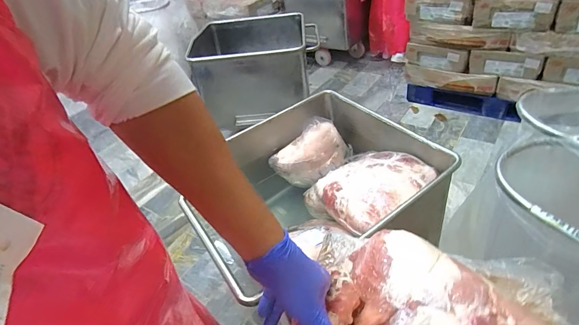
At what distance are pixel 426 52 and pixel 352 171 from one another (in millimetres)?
1388

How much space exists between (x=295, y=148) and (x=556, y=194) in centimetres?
84.7

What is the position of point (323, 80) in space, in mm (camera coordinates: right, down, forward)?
(301, -709, 2854)

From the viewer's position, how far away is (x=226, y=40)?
2.408 meters

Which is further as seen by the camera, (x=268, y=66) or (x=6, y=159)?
(x=268, y=66)

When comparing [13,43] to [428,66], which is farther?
[428,66]

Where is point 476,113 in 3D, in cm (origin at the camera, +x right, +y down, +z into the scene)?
(119.9, -31.0, 206.2)

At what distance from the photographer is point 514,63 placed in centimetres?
173.8

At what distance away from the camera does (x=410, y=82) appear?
227.3cm

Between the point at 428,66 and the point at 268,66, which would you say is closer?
the point at 268,66

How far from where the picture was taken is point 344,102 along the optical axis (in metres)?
1.290

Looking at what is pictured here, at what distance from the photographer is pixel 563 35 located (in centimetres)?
151.0

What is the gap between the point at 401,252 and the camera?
467mm

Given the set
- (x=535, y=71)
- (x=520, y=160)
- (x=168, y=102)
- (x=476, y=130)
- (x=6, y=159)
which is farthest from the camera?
(x=476, y=130)

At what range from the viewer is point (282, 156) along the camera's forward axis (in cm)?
128.2

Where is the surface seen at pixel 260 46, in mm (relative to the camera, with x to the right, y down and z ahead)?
(-200, -815, 2360)

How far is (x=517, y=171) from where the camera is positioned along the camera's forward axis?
3.225 ft

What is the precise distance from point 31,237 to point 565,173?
1133 mm

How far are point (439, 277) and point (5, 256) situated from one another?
42.6 cm

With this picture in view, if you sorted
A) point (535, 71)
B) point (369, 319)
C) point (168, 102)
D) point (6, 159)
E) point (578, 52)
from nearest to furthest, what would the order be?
1. point (6, 159)
2. point (168, 102)
3. point (369, 319)
4. point (578, 52)
5. point (535, 71)

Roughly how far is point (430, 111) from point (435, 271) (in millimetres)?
1990

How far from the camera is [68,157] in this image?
0.751 feet

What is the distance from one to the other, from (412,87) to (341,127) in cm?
124.5
